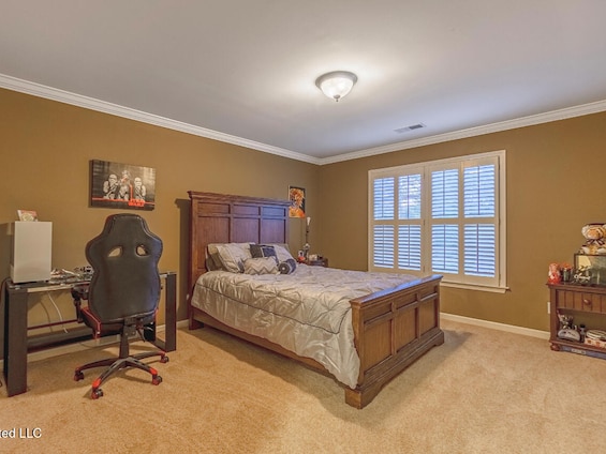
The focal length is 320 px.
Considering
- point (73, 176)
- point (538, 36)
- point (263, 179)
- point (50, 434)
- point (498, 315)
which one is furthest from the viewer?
point (263, 179)

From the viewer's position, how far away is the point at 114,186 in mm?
3390

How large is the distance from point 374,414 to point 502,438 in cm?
73

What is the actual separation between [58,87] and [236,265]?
2.47 m

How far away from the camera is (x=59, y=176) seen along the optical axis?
3.06 meters

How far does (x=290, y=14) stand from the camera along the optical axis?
2.00m

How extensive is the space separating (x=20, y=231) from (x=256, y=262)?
7.06 feet

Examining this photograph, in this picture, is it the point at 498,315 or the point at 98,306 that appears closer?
the point at 98,306

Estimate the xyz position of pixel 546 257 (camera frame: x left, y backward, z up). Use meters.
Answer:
(-2.79, -3.84, -0.35)

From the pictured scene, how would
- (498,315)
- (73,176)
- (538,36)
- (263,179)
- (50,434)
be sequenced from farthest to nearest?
1. (263,179)
2. (498,315)
3. (73,176)
4. (538,36)
5. (50,434)

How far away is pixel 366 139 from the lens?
4.78 meters

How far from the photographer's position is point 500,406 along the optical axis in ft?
7.60

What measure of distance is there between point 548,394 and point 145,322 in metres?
3.15

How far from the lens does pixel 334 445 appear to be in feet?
6.05

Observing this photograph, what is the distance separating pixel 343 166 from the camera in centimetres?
570

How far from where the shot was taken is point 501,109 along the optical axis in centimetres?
364

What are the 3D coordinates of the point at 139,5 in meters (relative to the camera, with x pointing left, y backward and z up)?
(0.98, -1.90, 1.33)

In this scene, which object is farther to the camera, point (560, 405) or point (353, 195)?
point (353, 195)

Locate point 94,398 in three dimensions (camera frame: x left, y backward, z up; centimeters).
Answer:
(149, -224, -123)

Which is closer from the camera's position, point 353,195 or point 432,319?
point 432,319

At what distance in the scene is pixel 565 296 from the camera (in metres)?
3.42

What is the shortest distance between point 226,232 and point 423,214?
281 centimetres

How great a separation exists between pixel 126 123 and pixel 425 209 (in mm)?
4027
